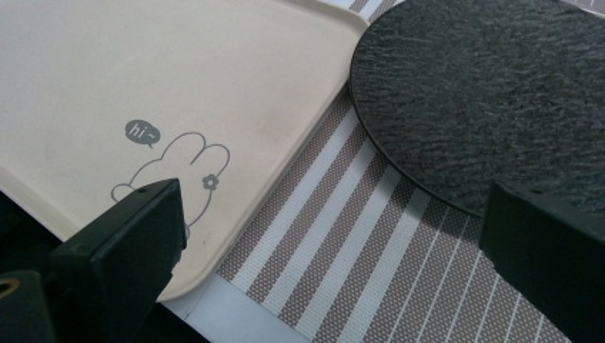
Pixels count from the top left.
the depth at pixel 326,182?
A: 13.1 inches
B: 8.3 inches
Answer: B
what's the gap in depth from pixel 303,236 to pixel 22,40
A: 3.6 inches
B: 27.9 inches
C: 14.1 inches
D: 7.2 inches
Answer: A
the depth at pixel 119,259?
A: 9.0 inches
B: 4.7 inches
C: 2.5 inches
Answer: C
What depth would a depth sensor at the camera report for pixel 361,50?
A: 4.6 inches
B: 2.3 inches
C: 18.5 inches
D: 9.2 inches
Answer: D
